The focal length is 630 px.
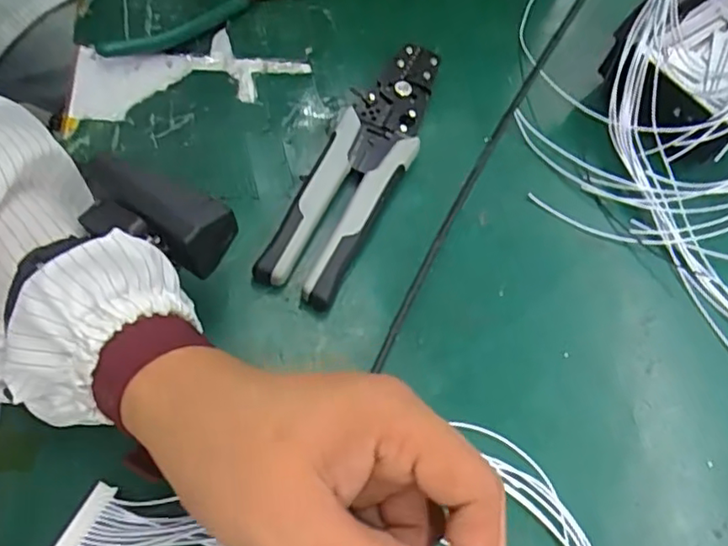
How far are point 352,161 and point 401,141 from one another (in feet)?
0.119

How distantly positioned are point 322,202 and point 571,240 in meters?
0.157

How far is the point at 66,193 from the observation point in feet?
1.008

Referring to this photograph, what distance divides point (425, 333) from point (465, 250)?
5.6 cm

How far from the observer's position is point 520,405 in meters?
0.340

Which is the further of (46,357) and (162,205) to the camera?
(162,205)

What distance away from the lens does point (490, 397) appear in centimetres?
34.2

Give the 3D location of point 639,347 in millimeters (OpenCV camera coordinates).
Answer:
(161, 44, 365)

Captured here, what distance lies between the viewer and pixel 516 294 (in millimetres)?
369

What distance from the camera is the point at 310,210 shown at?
1.180ft

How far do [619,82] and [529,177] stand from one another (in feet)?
0.285

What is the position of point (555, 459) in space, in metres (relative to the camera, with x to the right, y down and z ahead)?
(0.101, 0.099, 0.330)

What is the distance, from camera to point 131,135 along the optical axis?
1.234ft

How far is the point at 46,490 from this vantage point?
0.940 feet

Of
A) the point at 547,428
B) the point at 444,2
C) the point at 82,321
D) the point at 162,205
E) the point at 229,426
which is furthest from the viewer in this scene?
the point at 444,2

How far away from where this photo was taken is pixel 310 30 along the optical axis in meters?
0.452

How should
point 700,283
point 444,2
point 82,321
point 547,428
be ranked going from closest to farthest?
point 82,321, point 547,428, point 700,283, point 444,2

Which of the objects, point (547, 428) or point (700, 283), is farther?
point (700, 283)

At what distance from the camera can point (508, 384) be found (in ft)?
1.136

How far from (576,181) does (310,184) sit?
0.578 ft

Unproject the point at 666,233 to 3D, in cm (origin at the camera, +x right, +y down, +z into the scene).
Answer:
(19.0, -2.5, 39.3)

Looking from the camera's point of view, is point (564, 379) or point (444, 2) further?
point (444, 2)

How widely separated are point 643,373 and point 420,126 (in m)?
0.201
